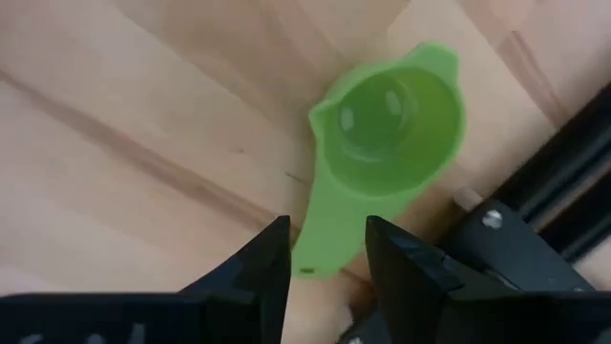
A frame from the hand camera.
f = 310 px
end effector to the green cup at pixel (x=391, y=124) axial (cm) = 5.1
the green cup at pixel (x=391, y=124) lateral position vs fingertips (cm; count left as positive) = -3.2
